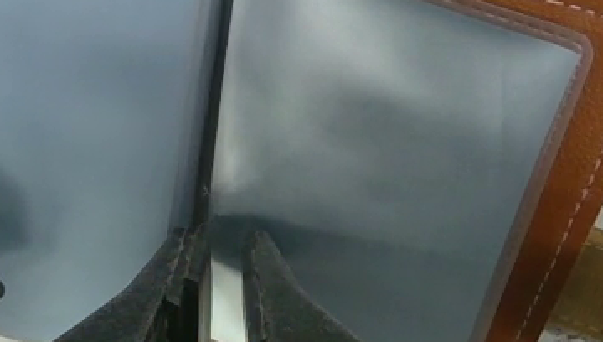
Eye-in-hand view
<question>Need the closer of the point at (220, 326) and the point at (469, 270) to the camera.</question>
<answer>point at (469, 270)</answer>
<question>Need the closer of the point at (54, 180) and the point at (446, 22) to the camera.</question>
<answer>point at (446, 22)</answer>
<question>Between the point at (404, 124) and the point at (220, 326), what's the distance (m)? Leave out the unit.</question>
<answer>0.067</answer>
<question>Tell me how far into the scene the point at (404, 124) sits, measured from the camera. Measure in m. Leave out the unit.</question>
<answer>0.124</answer>
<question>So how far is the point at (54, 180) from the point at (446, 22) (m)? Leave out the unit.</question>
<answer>0.081</answer>
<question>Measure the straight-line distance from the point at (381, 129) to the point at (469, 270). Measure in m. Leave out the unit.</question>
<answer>0.030</answer>
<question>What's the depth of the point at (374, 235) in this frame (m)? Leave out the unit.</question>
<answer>0.135</answer>
